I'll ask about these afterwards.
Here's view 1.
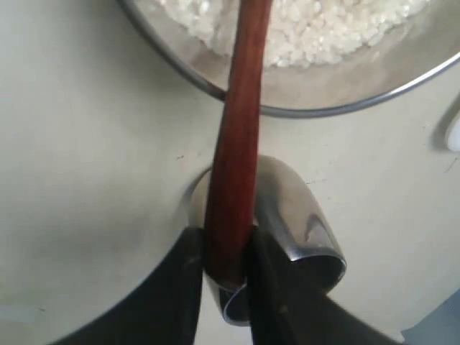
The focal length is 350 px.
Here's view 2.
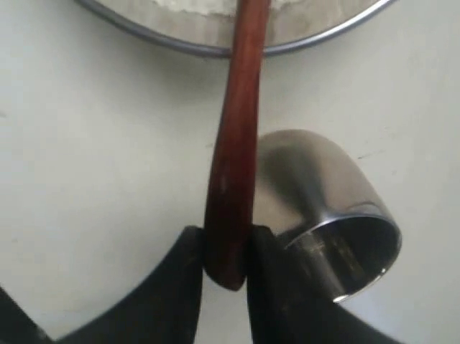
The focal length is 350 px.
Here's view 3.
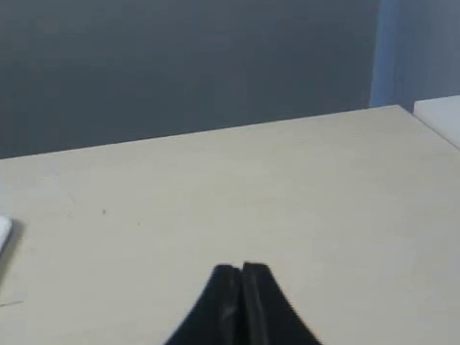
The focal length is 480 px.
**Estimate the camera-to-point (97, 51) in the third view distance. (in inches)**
32.4

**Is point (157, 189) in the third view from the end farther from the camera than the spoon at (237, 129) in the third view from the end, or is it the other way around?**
point (157, 189) in the third view from the end

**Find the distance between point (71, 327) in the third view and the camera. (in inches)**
15.7

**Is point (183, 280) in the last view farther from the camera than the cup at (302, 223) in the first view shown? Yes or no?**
Yes

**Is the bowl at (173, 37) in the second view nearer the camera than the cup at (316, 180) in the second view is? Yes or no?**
Yes

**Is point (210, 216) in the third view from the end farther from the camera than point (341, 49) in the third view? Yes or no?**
No

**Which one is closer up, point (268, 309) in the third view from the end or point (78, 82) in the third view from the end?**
point (268, 309) in the third view from the end

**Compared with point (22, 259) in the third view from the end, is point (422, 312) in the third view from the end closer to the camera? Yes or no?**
No

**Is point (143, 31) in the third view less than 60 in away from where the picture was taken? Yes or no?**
Yes

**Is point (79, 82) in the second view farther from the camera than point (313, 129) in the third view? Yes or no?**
No

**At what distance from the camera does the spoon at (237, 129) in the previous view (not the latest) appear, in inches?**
3.9

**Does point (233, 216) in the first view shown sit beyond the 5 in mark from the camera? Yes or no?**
No

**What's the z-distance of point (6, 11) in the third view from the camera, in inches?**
30.2

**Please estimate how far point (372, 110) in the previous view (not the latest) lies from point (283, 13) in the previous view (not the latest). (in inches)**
4.8

